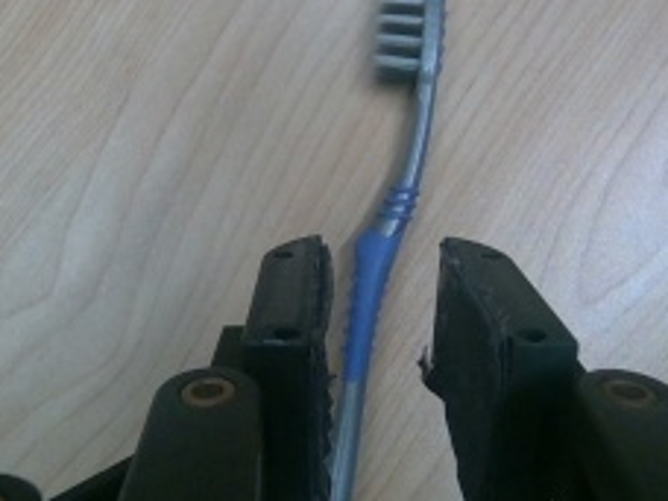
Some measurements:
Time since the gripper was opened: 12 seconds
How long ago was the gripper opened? The gripper was opened 12 seconds ago.
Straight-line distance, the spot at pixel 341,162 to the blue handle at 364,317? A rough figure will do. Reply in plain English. The direct distance between the spot at pixel 341,162 and the blue handle at 364,317 works out to 4 centimetres.
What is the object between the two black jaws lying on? It is lying on a light surface with a wood-grain pattern.
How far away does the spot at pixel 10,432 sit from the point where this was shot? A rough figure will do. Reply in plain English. The z-distance from the camera to the spot at pixel 10,432 is 16 centimetres.
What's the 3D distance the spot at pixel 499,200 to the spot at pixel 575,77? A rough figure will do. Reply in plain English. The 3D distance between the spot at pixel 499,200 and the spot at pixel 575,77 comes to 4 centimetres.
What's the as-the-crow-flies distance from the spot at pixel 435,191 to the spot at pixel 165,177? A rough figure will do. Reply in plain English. A straight line from the spot at pixel 435,191 to the spot at pixel 165,177 would be 7 centimetres long.
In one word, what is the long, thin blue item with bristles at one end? Toothbrush
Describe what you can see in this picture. A blue toothbrush with a partly clear handle lies on a light wood-grain surface. Two black gripper jaws reach in from the bottom of the view, open on either side of its handle.
